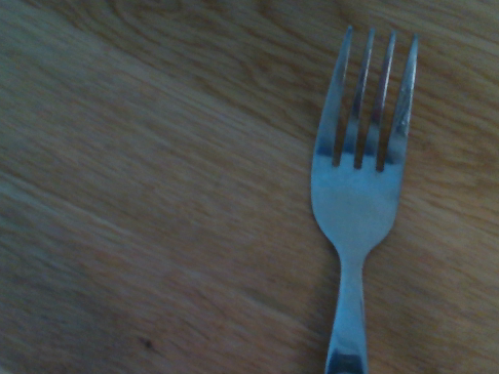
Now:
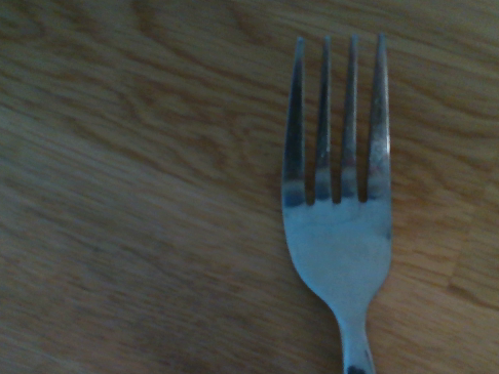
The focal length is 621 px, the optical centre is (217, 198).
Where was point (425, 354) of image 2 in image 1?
[485, 286]
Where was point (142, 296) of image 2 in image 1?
[253, 224]
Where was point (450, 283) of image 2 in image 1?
out of view
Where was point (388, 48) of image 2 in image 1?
[462, 43]
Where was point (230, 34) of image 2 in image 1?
[334, 21]
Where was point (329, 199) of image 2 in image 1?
moved
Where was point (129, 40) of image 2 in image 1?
[251, 19]
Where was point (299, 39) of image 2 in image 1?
[391, 29]
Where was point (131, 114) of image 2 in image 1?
[250, 78]
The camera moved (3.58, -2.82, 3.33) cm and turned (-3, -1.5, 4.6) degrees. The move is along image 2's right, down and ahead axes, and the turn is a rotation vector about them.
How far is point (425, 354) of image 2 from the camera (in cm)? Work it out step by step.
In image 1: (485, 286)
Lens distortion: small
Corrected for the turn = (485, 286) rotated by (3, 1.5, -4.6) degrees = (508, 231)
Parallax in y = 231 − 354 = -123 px
Pixels from centre = 231 − 198 = 33 px
Depth = (focal length × move down − pixels from centre × move ahead) / parallax = (621 × (-2.82) − 33 × 3.33) / (-123) = (-1751.22 − 109.89) / (-123) = -1861.11 / (-123) = 15.1 cm
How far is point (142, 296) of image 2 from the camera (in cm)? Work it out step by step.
In image 1: (253, 224)
Lens distortion: small
Corrected for the turn = (253, 224) rotated by (3, 1.5, -4.6) degrees = (270, 188)
Parallax in x = 270 − 142 = 128 px
Pixels from centre = 270 − 217 = 53 px
Depth = (focal length × move right − pixels from centre × move ahead) / parallax = (621 × 3.58 − 53 × 3.33) / 128 = (2223.18 − 176.49) / 128 = 2046.69 / 128 = 16.0 cm
